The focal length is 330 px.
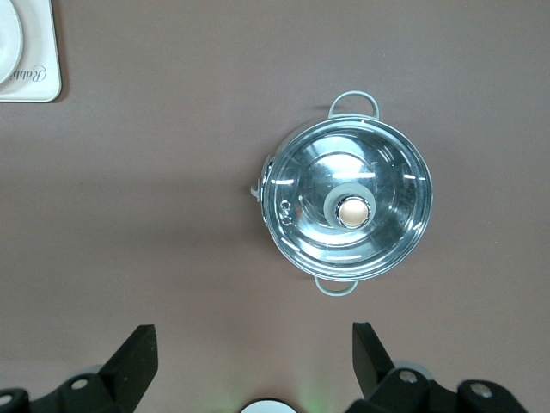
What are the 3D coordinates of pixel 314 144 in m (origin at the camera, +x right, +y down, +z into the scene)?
(0.059, -0.101, 0.535)

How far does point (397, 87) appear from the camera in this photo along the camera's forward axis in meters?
0.566

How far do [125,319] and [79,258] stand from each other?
154mm

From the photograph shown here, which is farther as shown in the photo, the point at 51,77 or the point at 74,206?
the point at 74,206

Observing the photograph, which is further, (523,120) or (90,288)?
(90,288)

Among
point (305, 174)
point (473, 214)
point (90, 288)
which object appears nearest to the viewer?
point (305, 174)

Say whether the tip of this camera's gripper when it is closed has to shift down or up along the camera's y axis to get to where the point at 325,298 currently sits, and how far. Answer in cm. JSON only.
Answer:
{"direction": "down", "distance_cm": 11.8}

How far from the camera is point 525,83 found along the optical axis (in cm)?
55.7

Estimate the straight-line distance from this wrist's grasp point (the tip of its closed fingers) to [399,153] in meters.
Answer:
0.401

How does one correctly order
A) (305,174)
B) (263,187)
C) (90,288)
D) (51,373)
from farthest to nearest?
(51,373) > (90,288) > (305,174) > (263,187)

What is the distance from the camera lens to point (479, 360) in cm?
67.1

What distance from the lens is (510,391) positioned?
2.240ft

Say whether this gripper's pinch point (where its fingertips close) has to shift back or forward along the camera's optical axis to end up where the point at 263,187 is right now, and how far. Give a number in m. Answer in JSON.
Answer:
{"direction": "forward", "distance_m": 0.337}

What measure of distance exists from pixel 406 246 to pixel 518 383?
468mm

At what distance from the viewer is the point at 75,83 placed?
584mm

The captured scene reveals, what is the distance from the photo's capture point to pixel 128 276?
0.658 m

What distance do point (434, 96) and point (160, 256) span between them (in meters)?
0.580

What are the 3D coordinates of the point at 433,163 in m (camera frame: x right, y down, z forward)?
(0.279, -0.078, 0.591)

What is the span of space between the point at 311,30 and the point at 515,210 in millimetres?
486

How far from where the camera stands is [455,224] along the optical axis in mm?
613

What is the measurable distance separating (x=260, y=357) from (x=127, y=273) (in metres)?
0.320

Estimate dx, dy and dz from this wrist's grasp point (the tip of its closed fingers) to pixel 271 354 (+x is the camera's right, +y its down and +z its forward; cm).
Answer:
(-0.2, 24.2, 52.0)

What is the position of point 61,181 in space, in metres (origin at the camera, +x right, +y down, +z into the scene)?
(-0.406, -0.050, 0.621)

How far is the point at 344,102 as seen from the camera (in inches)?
22.65

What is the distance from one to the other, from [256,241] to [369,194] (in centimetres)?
26.5

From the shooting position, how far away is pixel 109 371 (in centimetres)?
11.3

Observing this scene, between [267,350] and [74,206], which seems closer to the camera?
[74,206]
